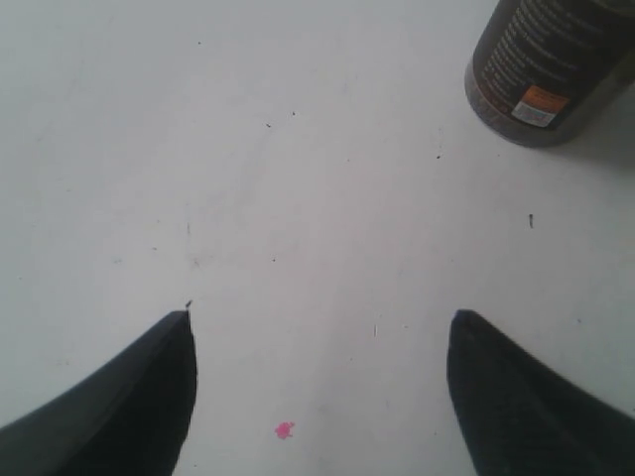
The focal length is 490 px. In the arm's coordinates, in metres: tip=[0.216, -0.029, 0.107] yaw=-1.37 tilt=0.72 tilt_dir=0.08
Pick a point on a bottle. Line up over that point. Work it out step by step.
Bottle: at (552, 59)
Where the gripper would land: (295, 369)
Gap right in the picture ~ 0.101 m
Gap up in the picture ~ 0.121 m
Picture right, in the arm's axes = (cos(yaw), sin(yaw)) = (cos(-1.37), sin(-1.37)) = (0.199, -0.980)
Picture up, in the arm's axes = (-sin(yaw), cos(yaw)) = (0.980, 0.199)
Move = gap right * picture right + gap up * picture up = 0.101 * (0.199, -0.980) + 0.121 * (0.980, 0.199) = (0.139, -0.075) m
Target = tip + move = (0.216, -0.029) + (0.139, -0.075) = (0.355, -0.104) m
Length of the move = sqrt(0.139**2 + (-0.075)**2) = 0.158 m
Lined up already (within 0.02 m)? 0.158 >= 0.02, so no
